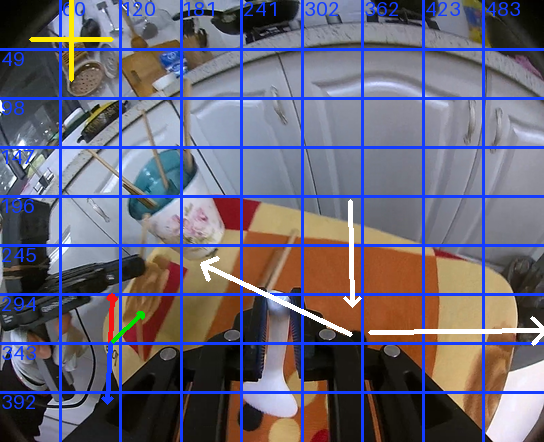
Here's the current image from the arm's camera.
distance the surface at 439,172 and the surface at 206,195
50 centimetres.
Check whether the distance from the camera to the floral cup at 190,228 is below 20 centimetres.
No.
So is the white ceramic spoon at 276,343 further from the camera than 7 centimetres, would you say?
Yes.
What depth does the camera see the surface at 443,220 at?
45 centimetres.
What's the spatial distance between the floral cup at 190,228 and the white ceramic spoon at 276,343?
20 centimetres.
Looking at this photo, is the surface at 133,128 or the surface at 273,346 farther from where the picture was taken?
The surface at 133,128.
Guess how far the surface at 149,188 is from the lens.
29 centimetres.
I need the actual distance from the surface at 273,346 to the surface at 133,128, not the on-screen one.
72 centimetres.
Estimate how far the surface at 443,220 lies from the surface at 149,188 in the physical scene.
71 centimetres.
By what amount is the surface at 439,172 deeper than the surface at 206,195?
9 centimetres.
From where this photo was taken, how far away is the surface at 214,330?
23 centimetres.
